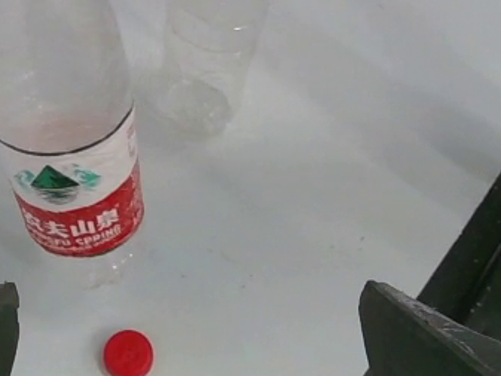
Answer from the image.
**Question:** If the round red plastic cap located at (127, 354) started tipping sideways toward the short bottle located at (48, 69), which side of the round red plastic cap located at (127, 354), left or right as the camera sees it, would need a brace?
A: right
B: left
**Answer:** B: left

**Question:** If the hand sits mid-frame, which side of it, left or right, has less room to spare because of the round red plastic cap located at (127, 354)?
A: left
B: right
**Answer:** A: left

